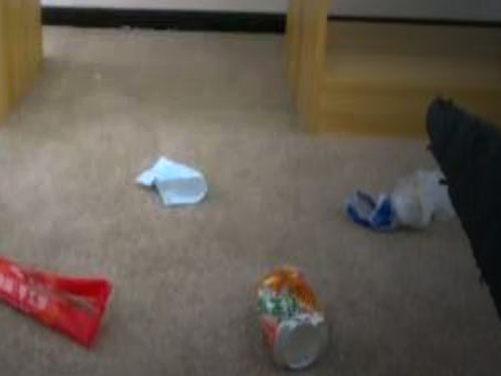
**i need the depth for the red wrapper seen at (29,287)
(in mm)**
Approx. 632 mm.

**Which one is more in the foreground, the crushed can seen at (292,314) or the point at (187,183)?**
The crushed can seen at (292,314).

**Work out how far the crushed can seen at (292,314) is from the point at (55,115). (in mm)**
Approx. 664 mm.

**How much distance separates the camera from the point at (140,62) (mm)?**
Approx. 1353 mm.

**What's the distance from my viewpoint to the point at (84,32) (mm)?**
Approx. 1518 mm.

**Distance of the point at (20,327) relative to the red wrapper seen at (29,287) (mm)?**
Approx. 36 mm.

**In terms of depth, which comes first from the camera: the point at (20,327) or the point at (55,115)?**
The point at (20,327).

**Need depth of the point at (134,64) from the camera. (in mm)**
Approx. 1336 mm.

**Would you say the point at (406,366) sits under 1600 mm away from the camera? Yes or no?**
Yes.

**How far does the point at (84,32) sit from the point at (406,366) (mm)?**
Approx. 1195 mm.

